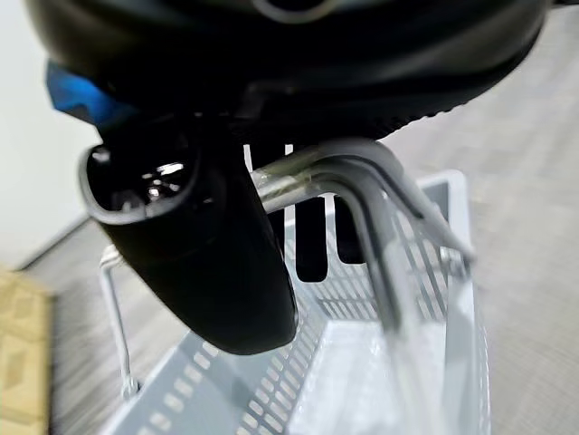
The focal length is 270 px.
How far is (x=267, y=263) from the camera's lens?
0.071 metres

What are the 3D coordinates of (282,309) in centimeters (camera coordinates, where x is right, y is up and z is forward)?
(-0.2, -2.5, 8.1)

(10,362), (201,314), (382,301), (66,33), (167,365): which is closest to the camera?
(66,33)

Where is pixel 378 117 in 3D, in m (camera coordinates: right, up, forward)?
(0.020, 0.024, 0.061)

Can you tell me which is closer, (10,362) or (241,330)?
(241,330)

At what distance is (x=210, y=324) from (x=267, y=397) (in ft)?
1.196

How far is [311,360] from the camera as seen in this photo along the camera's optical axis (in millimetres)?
434

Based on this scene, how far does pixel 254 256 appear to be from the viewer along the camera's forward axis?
67 mm

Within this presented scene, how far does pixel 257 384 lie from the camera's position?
363mm

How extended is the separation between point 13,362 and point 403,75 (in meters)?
1.532

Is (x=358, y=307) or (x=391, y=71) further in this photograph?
(x=358, y=307)

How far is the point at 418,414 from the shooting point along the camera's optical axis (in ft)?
0.510

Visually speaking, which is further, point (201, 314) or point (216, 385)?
point (216, 385)

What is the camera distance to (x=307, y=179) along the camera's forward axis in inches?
3.22

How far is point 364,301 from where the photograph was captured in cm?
42.8

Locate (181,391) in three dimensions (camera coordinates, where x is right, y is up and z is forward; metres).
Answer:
(-0.113, -0.175, 0.289)

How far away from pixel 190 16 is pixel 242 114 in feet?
0.059

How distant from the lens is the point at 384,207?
85 millimetres

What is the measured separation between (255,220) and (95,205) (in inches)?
1.30

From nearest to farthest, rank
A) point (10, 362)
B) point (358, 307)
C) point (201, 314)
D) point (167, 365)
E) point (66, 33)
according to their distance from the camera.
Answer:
1. point (66, 33)
2. point (201, 314)
3. point (167, 365)
4. point (358, 307)
5. point (10, 362)

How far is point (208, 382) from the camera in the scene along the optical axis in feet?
1.020

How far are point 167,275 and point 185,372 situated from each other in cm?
29.0
